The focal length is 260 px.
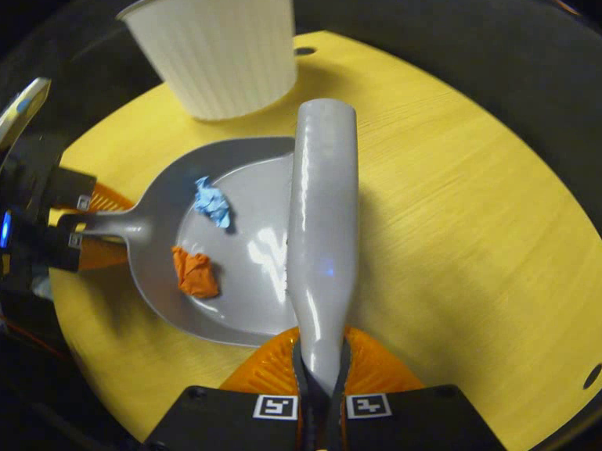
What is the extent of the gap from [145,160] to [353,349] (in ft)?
1.404

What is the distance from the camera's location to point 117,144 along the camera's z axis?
1.334 feet

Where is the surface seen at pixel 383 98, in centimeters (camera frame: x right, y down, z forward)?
(11.9, -21.8, 33.1)

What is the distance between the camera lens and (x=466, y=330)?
192mm

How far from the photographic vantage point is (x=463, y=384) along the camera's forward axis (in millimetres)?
166

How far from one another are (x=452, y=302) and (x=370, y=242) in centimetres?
10.7

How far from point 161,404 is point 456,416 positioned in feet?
1.055

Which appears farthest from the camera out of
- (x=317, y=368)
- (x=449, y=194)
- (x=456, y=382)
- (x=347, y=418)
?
(x=449, y=194)

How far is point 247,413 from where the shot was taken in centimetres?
5.7

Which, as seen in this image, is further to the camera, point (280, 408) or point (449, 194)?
point (449, 194)

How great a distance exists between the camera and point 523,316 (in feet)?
0.591

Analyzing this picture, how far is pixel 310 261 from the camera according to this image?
0.355 feet

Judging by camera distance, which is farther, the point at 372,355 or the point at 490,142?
the point at 490,142

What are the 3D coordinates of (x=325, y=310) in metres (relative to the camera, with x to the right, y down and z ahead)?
(0.010, 0.041, 0.103)

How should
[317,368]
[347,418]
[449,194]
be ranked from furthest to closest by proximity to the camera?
[449,194]
[317,368]
[347,418]

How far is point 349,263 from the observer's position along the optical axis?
0.356ft

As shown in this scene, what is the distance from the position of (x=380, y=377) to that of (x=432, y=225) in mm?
206

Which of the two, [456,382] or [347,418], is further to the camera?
[456,382]

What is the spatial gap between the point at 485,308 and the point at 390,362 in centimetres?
18.2

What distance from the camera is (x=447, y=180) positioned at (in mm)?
262

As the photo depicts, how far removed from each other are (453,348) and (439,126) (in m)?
0.312

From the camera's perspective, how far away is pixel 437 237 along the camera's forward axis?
0.238 metres

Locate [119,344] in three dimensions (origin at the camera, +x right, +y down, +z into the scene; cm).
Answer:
(-24.3, 16.8, 23.8)
